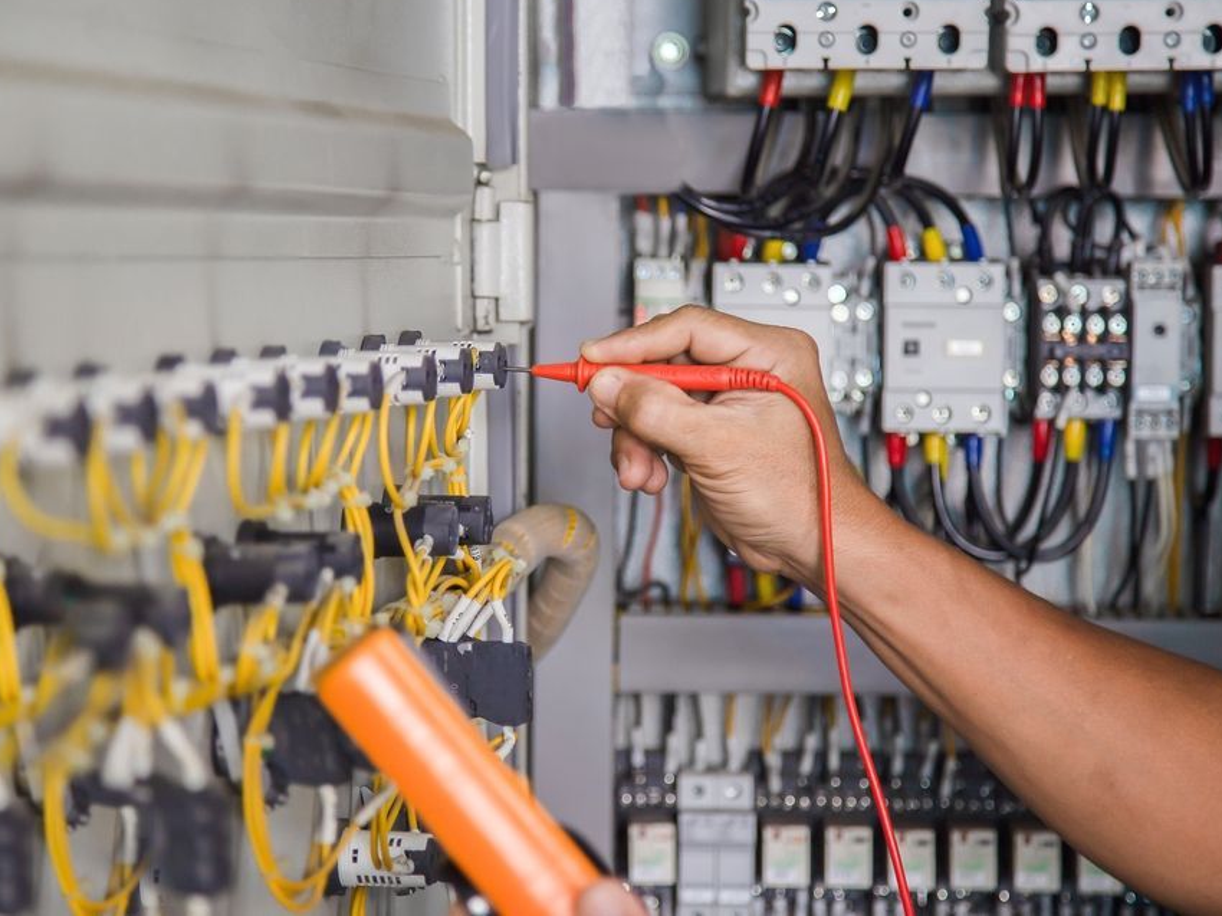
1. How about the panel hinge, does it exceed 0.02 metres across? (Y/N)
Y
2. How long is the panel hinge in reality in m? Digits only.
0.065
